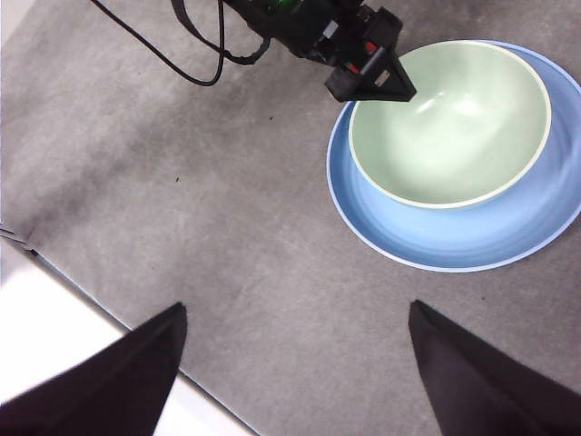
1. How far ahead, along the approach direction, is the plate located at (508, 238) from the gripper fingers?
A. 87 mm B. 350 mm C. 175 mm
C
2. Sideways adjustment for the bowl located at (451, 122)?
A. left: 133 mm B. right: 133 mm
B
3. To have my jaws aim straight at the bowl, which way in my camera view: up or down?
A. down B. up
B
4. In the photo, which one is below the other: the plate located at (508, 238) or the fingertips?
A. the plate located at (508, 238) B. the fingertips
B
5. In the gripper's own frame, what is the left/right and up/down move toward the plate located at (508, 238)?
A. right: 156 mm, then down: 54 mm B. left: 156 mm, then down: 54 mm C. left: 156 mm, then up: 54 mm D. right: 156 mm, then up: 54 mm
A
